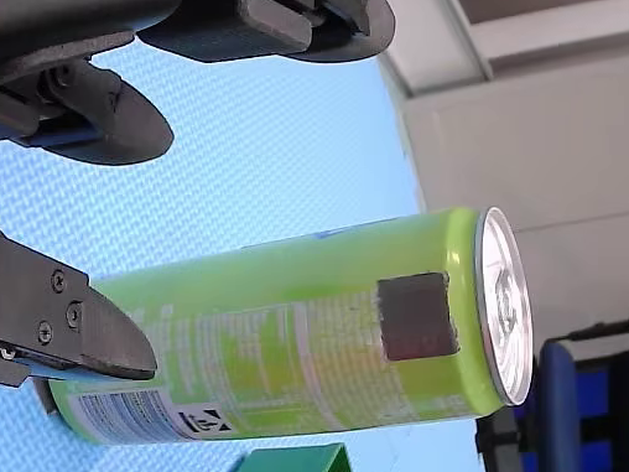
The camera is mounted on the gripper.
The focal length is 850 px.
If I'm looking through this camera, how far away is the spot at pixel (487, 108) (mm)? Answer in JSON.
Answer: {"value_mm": 2430}
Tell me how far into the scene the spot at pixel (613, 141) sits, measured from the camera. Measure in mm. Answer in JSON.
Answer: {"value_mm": 2320}
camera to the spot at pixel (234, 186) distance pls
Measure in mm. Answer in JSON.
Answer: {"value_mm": 389}
